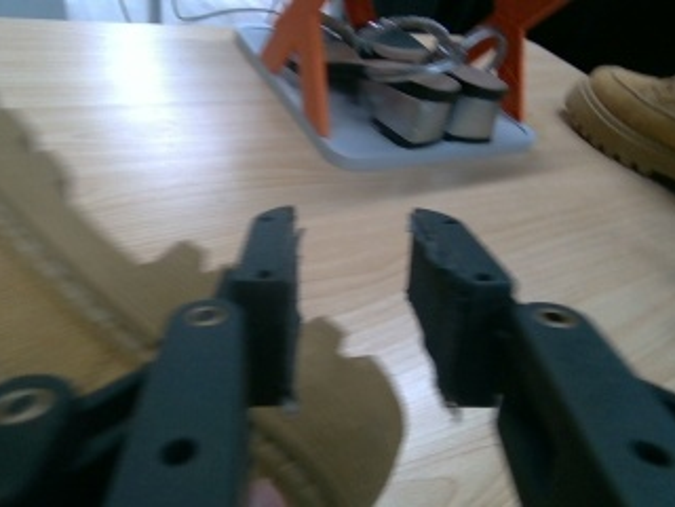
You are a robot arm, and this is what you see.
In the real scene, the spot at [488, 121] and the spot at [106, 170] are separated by 31.3 cm, point to point.
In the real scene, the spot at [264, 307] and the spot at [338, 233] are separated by 22.6 cm, point to point.
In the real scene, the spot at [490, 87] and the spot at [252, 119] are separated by 20.1 cm, point to point.
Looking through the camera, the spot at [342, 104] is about 42.2 cm away.
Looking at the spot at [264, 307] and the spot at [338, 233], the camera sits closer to the spot at [264, 307].
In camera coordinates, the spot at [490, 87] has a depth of 38.5 cm.
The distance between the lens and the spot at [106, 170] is 29.7 cm.
